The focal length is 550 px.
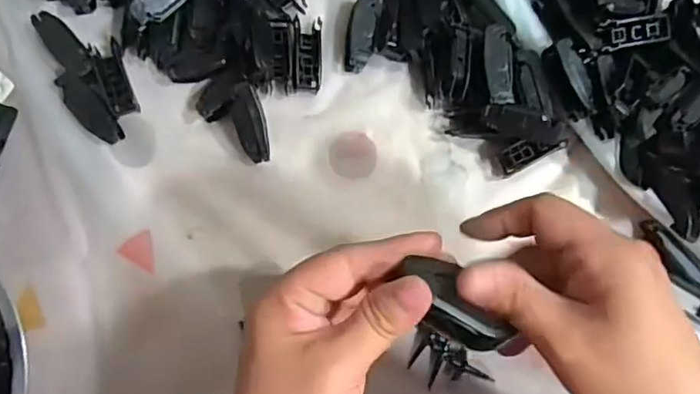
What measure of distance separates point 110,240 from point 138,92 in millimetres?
94

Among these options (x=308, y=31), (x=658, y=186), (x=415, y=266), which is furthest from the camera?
(x=308, y=31)

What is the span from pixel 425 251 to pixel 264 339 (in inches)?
2.95

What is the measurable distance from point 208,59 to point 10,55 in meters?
0.120

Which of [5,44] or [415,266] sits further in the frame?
[5,44]

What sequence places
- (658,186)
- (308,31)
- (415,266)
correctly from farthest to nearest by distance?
1. (308,31)
2. (658,186)
3. (415,266)

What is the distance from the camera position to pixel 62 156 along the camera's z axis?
33.8 cm

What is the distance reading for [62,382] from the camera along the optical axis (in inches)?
12.79

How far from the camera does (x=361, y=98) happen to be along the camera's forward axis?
1.190 feet

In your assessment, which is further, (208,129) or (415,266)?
(208,129)

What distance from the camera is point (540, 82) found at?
0.345 meters

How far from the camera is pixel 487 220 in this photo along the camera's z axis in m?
0.247

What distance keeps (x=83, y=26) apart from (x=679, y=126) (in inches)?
14.36

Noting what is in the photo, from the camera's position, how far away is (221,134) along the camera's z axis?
13.99 inches

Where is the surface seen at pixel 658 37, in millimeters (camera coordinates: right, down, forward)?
(192, -99, 344)

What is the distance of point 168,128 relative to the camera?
0.353 metres

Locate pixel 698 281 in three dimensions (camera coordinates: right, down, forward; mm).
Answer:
(218, 53, 342)

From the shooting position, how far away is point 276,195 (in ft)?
1.149

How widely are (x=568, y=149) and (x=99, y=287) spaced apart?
0.309 metres

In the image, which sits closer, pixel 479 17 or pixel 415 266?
pixel 415 266

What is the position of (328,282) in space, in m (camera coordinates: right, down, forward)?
(-0.009, 0.035, 0.226)

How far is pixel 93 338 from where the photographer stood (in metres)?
0.329

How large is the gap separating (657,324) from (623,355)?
0.018 meters
